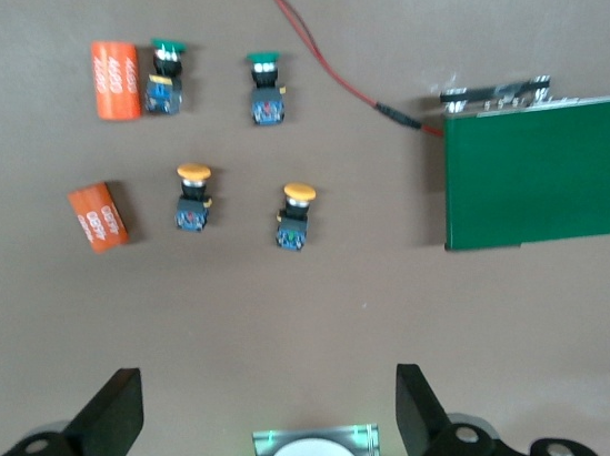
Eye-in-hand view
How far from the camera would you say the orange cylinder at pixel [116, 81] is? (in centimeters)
46.7
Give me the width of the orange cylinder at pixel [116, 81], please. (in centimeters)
4.5
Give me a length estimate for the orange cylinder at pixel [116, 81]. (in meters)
0.081
